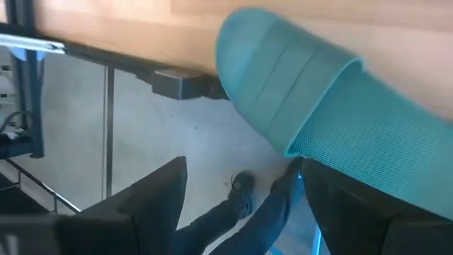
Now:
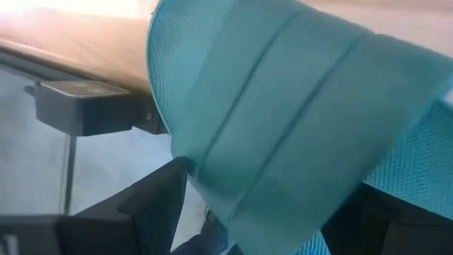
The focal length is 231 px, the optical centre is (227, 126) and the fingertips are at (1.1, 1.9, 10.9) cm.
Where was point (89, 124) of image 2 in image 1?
[183, 93]
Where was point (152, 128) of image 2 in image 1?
[213, 96]
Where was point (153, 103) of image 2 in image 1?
[219, 80]
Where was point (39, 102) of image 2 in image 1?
[154, 82]
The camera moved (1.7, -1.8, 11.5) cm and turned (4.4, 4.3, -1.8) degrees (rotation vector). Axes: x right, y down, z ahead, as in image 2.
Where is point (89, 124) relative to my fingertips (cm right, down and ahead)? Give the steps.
Match in image 1: (183, 93)
Lens distortion: small
Without the rotation = (183, 93) rotated by (-4.4, -4.3, 1.8) degrees = (166, 109)
Parallax in x = 166 - 89 = 77 px
Pixels from centre = 166 - 227 = -61 px
Depth = (focal length * move right - pixels from centre * move ahead) / parallax = (231 * 1.7 - (-61) * 11.5) / 77 = (392.7 - (-701.5)) / 77 = 1094.2 / 77 = 14.2 cm
Right of the camera = (x - centre x) * depth / focal length = (89 - 227) * 14.2 / 231 = -8.5 cm
Down from the camera = (y - centre y) * depth / focal length = (124 - 126) * 14.2 / 231 = -0.1 cm
From the fingertips = (right, down, depth) - fingertips = (-8.5, -0.1, 14.2) - (1.1, 1.9, 10.9) = (-9.6, -2.0, 3.3) cm
If I closed now, would that point be between the fingertips? no
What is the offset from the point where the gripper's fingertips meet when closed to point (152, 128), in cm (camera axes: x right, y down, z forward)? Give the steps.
Match in image 1: (213, 96)
Lens distortion: small
Without the rotation = (213, 96) rotated by (-4.4, -4.3, 1.8) degrees = (196, 113)
Parallax in x = 196 - 152 = 44 px
Pixels from centre = 196 - 227 = -31 px
Depth = (focal length * move right - pixels from centre * move ahead) / parallax = (231 * 1.7 - (-31) * 11.5) / 44 = (392.7 - (-356.5)) / 44 = 749.2 / 44 = 17.0 cm
Right of the camera = (x - centre x) * depth / focal length = (152 - 227) * 17.0 / 231 = -5.5 cm
Down from the camera = (y - centre y) * depth / focal length = (128 - 126) * 17.0 / 231 = 0.1 cm
From the fingertips = (right, down, depth) - fingertips = (-5.5, 0.1, 17.0) - (1.1, 1.9, 10.9) = (-6.6, -1.8, 6.1) cm
If I closed now, would that point be between the fingertips? no
